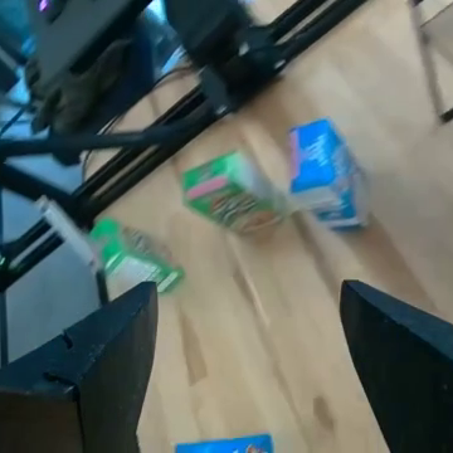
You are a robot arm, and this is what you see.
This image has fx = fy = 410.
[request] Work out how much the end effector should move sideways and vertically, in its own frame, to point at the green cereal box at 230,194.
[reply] 0.5 centimeters right and 7.1 centimeters down
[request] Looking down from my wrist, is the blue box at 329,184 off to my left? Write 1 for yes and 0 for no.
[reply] 0
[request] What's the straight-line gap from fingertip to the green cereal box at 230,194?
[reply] 35.2 centimeters
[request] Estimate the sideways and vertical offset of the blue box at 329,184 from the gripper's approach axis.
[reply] 9.2 centimeters right and 3.9 centimeters down
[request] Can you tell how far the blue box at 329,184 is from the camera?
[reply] 37.3 centimeters
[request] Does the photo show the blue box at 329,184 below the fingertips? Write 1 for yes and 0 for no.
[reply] 0
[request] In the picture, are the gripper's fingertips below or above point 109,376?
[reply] above
